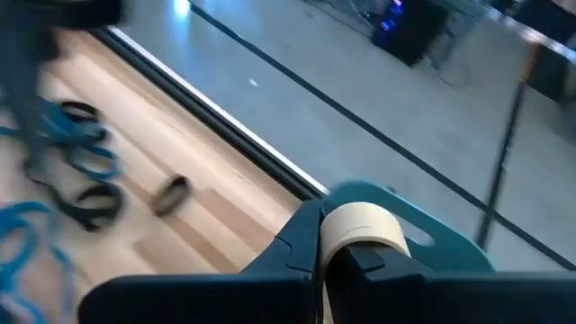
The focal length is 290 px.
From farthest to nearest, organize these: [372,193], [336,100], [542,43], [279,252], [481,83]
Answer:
[542,43], [481,83], [336,100], [372,193], [279,252]

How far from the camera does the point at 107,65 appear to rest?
1.492 ft

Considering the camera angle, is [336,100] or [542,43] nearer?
[336,100]

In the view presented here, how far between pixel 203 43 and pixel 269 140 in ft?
3.064

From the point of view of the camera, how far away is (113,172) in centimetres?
34.8

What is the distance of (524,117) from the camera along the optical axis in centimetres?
258.2

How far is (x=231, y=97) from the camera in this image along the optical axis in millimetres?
1745

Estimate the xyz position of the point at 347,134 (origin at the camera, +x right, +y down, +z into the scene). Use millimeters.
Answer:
(339, -170, 1816)

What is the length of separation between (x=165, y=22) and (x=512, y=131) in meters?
2.818

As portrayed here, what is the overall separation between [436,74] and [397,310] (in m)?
2.983

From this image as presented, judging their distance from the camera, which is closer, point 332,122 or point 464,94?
point 332,122

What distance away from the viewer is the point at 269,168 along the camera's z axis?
1.338ft

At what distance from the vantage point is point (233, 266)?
326 millimetres

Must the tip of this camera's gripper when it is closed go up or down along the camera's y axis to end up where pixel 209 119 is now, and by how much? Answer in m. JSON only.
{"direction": "up", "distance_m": 0.081}

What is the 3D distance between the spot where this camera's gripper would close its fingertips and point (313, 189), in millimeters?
293

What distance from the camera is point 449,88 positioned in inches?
99.37

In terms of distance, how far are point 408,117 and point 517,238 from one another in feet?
3.261

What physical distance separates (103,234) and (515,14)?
4850 mm

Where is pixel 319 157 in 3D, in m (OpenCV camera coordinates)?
(0.149, -0.028, 1.638)

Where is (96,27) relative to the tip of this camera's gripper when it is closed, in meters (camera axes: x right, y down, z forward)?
(-0.121, -0.094, 0.054)

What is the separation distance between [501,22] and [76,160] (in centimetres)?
488.6

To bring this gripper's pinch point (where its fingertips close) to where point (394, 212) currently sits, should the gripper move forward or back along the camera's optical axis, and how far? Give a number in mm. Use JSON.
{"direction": "forward", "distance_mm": 192}

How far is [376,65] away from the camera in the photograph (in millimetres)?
2435

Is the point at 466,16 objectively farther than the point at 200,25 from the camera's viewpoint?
Yes

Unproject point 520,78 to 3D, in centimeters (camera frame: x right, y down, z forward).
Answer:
(240.4, -88.0, 306.0)

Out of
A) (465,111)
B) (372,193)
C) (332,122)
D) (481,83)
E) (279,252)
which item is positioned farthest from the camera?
(481,83)

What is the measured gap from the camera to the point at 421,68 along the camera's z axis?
102.54 inches
